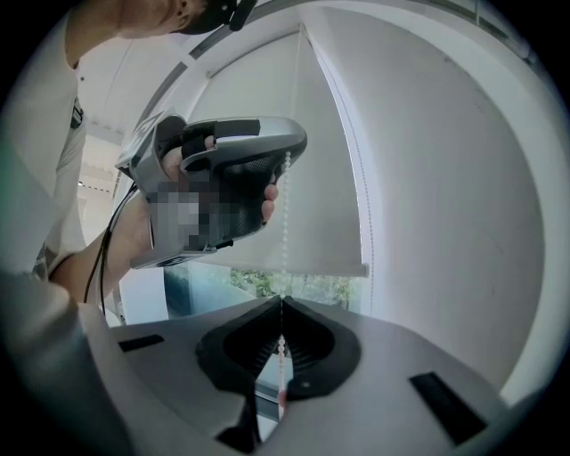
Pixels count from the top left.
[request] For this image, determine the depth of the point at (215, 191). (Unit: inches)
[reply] 4.5
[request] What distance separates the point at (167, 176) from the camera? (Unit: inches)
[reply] 4.0
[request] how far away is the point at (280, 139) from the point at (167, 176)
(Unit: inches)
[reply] 4.5
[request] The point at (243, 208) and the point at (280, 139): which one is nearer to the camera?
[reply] point at (280, 139)
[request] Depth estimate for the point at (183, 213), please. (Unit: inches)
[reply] 4.1
